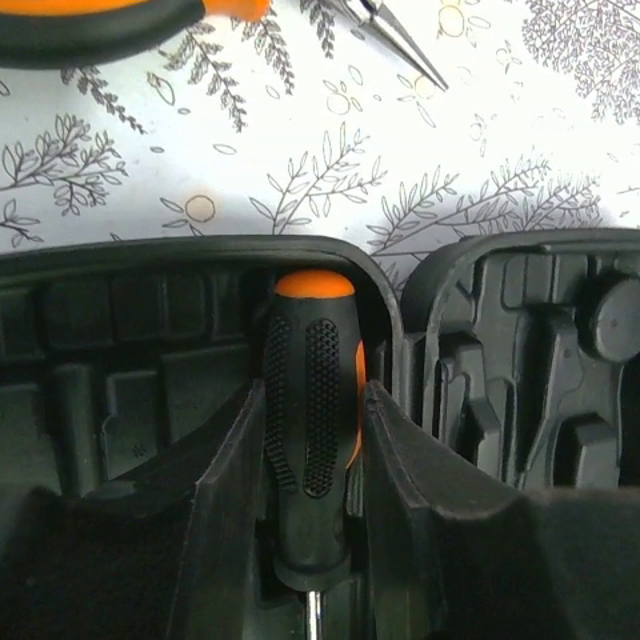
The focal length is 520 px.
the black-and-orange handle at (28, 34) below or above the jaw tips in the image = above
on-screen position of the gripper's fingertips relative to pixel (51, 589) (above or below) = above
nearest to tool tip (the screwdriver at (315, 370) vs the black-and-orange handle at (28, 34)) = the screwdriver
